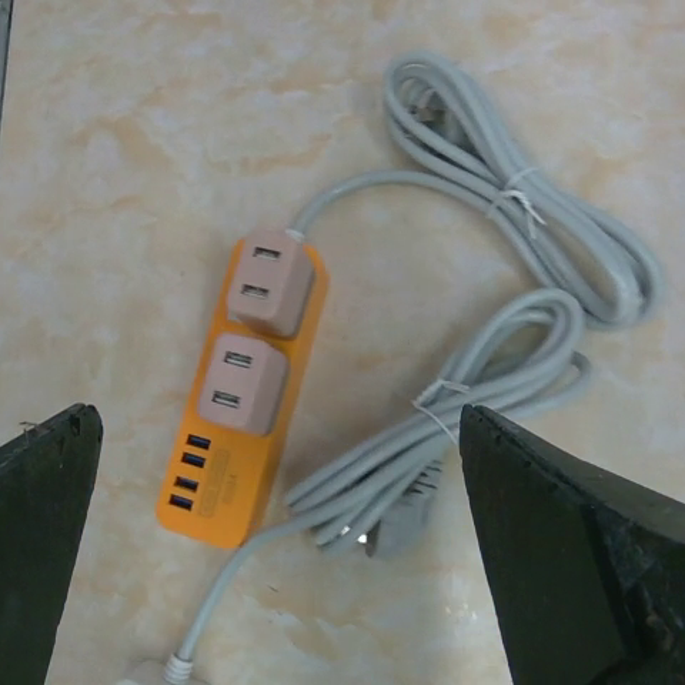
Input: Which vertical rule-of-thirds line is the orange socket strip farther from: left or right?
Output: Right.
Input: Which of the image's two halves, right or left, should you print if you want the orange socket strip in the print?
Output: Left.
